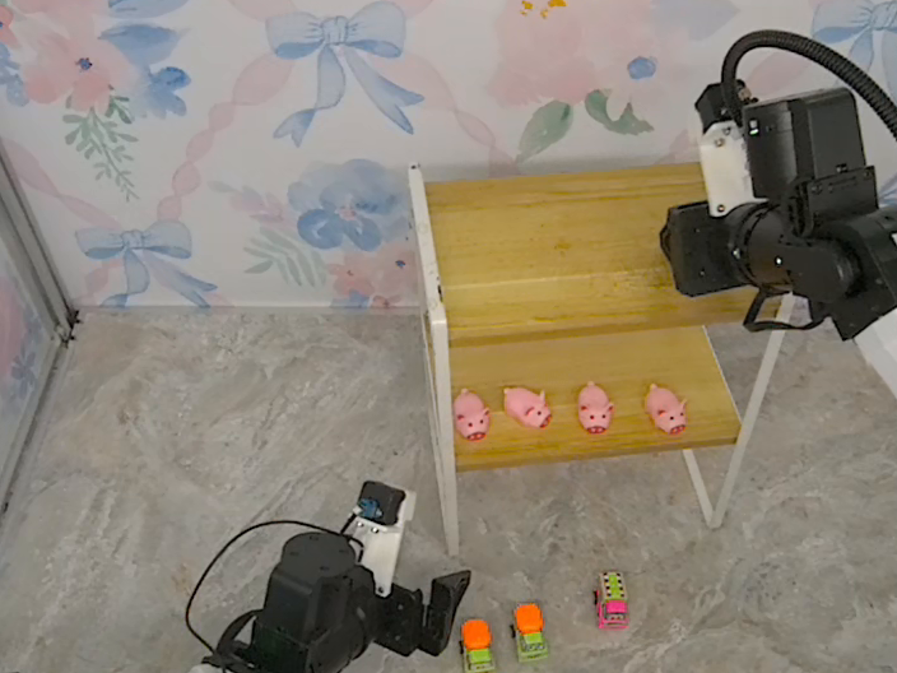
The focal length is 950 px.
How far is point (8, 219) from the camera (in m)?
1.106
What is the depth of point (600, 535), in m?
1.020
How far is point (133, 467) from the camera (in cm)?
108.3
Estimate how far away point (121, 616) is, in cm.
96.9
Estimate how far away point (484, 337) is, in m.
0.757
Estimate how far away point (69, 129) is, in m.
1.052
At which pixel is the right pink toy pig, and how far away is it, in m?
(665, 409), 0.897 m
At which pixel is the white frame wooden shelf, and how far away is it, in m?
(562, 334), 0.768 m
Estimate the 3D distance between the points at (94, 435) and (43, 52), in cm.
41.8
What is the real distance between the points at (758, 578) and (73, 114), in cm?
88.8
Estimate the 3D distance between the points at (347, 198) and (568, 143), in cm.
26.7
